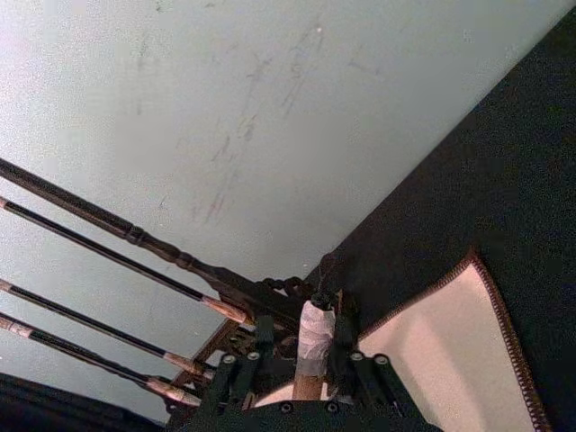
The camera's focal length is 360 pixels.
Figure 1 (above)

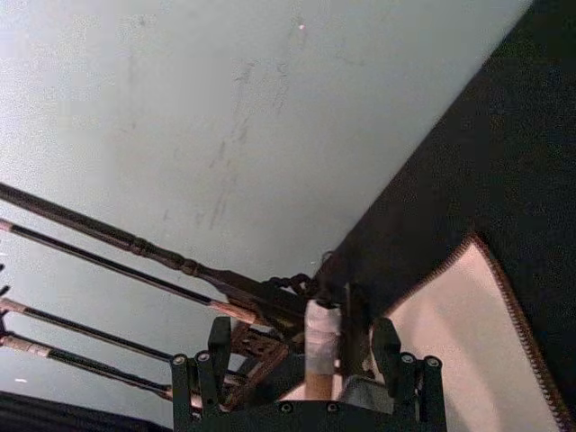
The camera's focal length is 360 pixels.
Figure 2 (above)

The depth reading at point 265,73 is 33 cm.
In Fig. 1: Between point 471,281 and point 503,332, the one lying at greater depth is point 471,281.
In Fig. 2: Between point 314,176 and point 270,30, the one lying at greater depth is point 314,176.
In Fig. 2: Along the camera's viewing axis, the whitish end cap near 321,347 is 15 cm out.
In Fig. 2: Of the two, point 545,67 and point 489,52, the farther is point 489,52.
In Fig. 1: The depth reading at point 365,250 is 37 cm.
